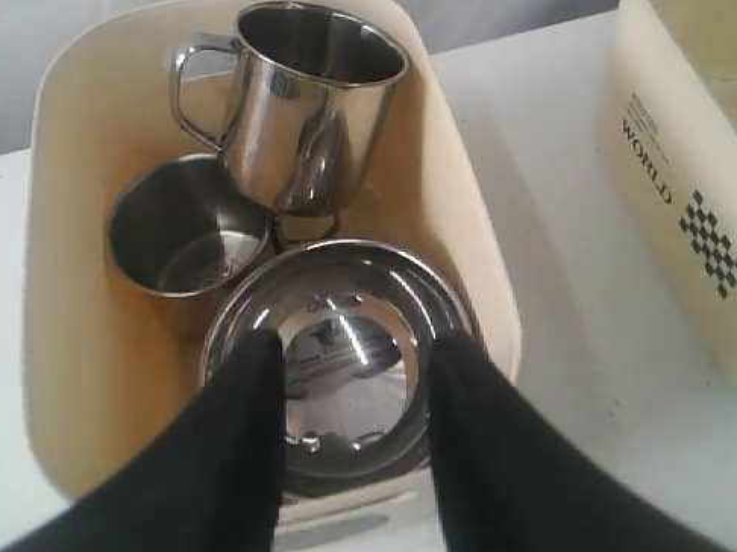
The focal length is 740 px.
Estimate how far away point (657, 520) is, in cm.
6.9
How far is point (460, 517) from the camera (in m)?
0.09
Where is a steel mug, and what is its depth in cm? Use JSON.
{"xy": [313, 129], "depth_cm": 33.4}
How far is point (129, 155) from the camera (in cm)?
41.8
